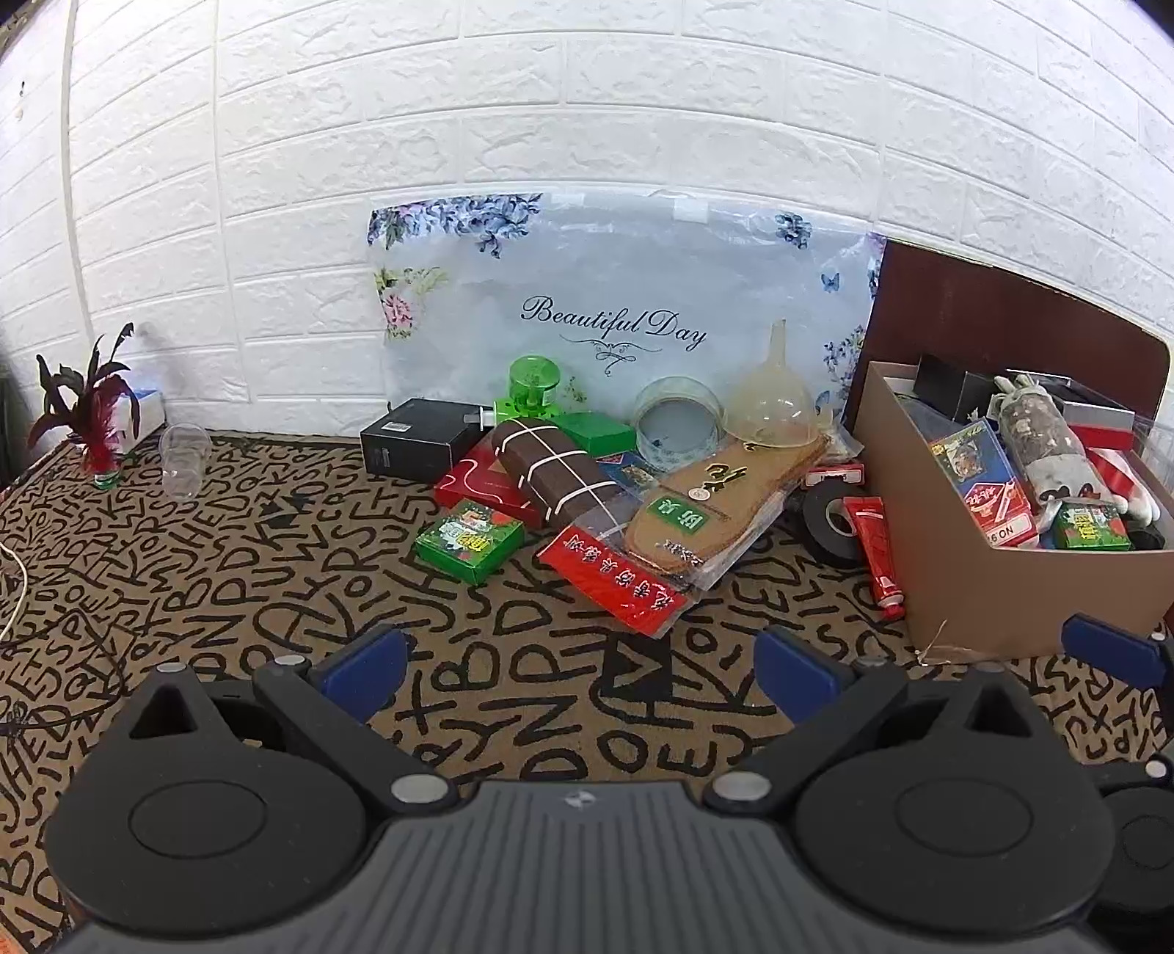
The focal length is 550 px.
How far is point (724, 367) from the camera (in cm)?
49.3
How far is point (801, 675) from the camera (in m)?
0.109
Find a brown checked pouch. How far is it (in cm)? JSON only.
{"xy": [555, 470], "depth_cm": 41.8}
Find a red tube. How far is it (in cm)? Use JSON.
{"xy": [877, 555], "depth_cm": 37.9}
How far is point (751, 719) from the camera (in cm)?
29.5
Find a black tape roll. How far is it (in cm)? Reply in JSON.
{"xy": [833, 523], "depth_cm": 42.2}
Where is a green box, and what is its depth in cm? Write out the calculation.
Pixel: (470, 541)
Edge pixels: (439, 571), (499, 511)
Apparent span = √((499 − 439)² + (571 − 511)²) = 85 px
Real span ≈ 6.6 cm
Distance = focal length × real span ÷ apparent span = 550 × 6.6 ÷ 85 = 42.7 cm
